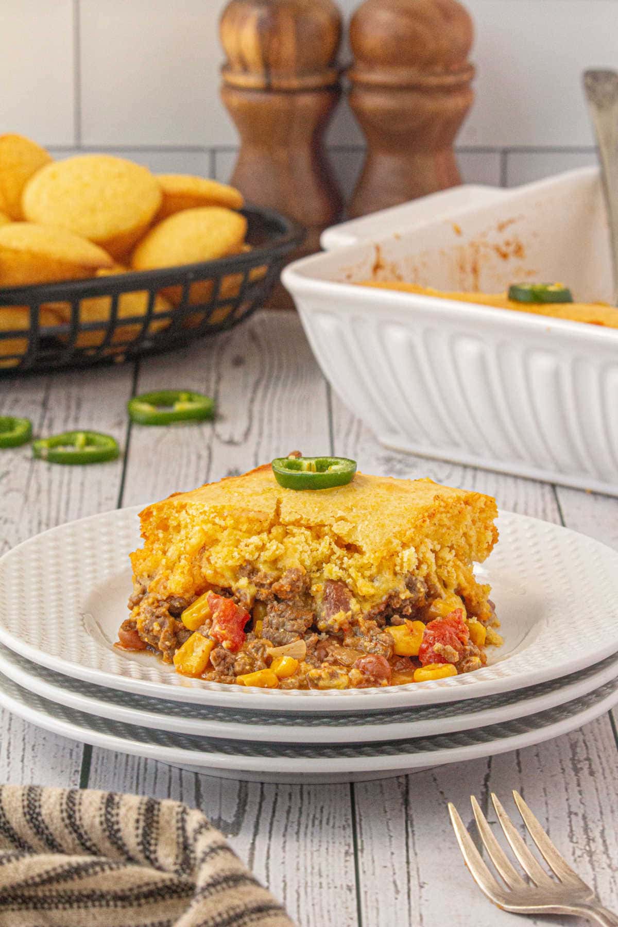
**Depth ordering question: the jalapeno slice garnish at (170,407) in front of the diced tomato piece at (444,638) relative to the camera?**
No

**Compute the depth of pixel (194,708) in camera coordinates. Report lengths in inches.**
19.9 in

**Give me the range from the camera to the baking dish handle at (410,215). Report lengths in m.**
0.851 m

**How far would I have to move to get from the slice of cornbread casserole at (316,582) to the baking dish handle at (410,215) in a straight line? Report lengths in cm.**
33.6 cm

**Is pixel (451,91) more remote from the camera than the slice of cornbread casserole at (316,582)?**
Yes

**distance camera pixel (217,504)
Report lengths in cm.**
55.4 cm

